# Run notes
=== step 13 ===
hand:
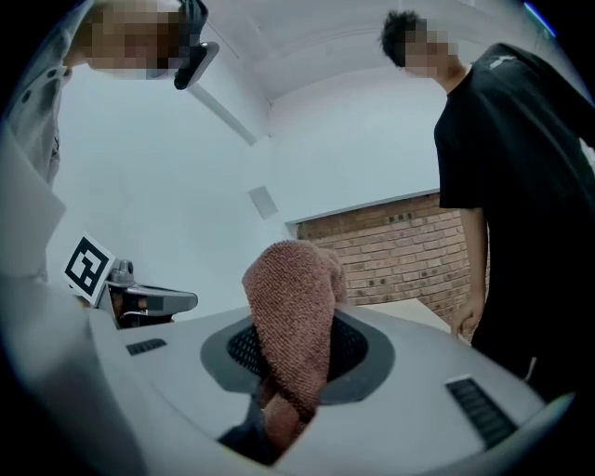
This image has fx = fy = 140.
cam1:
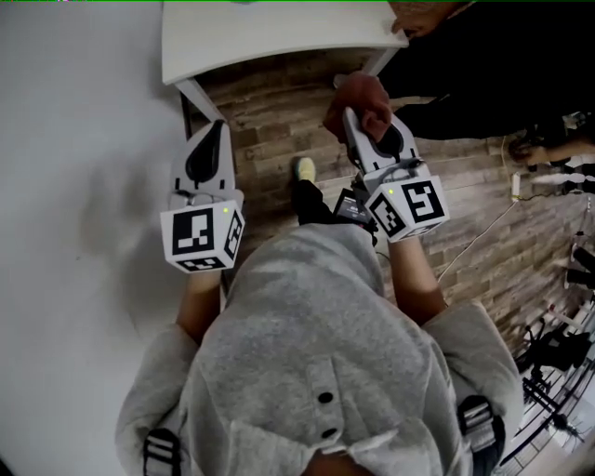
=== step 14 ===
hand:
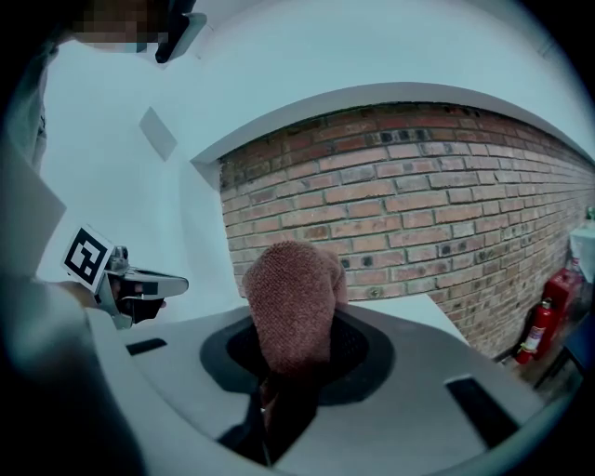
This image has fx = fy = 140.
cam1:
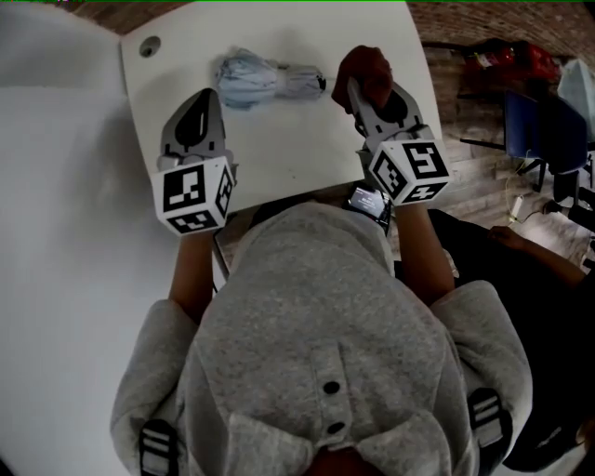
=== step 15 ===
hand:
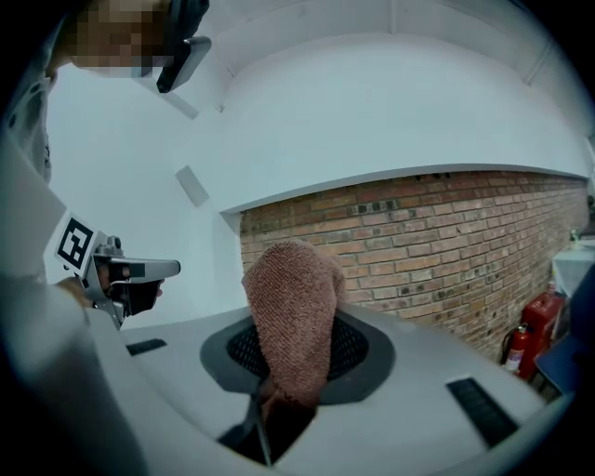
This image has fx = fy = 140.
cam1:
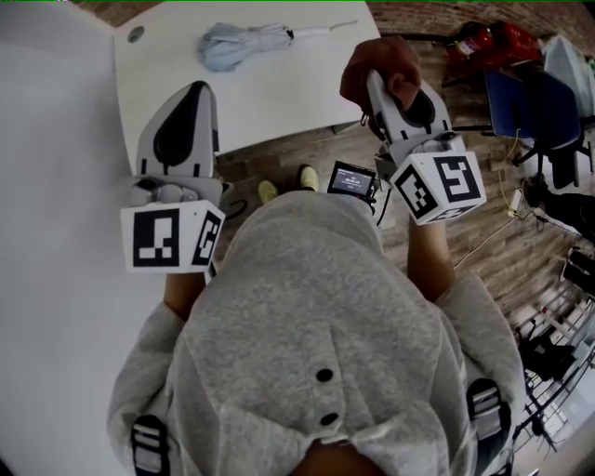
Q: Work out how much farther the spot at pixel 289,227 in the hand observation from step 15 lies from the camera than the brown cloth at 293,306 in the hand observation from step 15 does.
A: 65.6cm.
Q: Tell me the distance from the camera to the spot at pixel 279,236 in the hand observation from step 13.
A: 102.9cm.
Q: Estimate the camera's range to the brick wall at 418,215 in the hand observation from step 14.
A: 38.6cm.
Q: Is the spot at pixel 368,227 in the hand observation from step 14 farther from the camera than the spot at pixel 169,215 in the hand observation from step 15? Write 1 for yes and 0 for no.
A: 0
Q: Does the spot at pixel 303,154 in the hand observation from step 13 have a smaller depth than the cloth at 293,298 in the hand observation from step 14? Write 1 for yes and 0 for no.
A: 0
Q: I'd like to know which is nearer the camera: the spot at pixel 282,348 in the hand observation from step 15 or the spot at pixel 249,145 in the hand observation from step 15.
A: The spot at pixel 282,348 in the hand observation from step 15.
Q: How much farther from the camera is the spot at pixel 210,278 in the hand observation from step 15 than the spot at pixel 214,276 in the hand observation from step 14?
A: 19.2cm.
